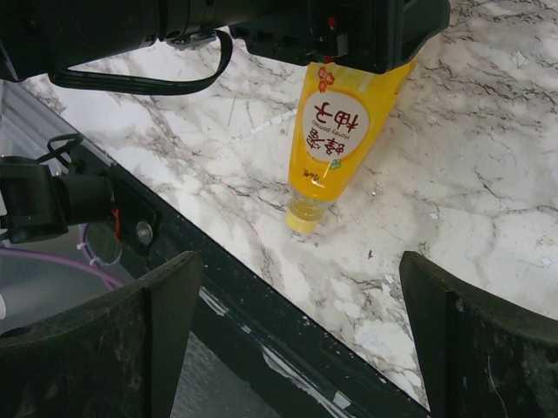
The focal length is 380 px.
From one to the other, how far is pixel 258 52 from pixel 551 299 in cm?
25.5

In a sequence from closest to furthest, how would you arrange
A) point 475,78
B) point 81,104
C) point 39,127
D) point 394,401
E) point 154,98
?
point 475,78 → point 394,401 → point 154,98 → point 81,104 → point 39,127

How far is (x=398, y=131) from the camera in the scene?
293 mm

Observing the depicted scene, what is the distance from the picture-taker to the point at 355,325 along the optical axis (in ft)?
1.124

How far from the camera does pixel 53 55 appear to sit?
12.6 centimetres

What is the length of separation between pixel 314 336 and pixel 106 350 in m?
0.312

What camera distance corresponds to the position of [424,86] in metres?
0.277

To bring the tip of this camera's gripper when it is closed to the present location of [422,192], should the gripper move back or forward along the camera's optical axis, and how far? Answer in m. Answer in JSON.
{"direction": "forward", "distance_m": 0.141}

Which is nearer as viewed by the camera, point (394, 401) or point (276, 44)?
point (276, 44)

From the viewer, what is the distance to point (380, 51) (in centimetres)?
15.5

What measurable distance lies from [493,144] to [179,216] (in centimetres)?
34.1

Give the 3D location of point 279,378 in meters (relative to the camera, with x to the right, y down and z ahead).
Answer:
(0.001, 0.181, 0.402)

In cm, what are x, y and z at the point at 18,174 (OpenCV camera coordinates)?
(-26.4, -3.5, 41.0)

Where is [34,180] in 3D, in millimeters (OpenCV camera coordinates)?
(-254, -30, 419)

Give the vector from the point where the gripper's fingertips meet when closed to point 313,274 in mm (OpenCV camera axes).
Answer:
(26, 44, 212)

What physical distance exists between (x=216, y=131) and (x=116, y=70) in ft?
0.580

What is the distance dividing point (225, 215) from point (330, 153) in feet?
0.609

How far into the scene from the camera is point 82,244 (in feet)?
1.881

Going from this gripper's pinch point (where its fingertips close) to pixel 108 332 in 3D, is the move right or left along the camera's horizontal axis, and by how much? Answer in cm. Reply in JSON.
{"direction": "left", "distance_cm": 4.5}

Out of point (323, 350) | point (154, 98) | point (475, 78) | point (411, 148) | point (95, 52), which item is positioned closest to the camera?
point (95, 52)

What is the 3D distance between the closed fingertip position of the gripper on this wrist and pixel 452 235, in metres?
0.183

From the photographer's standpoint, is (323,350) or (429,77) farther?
(323,350)

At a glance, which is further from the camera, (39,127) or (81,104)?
(39,127)

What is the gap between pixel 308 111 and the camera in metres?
0.253

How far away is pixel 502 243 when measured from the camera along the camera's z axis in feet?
0.858

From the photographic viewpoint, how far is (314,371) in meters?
0.379

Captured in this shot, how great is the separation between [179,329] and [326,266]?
0.238 metres
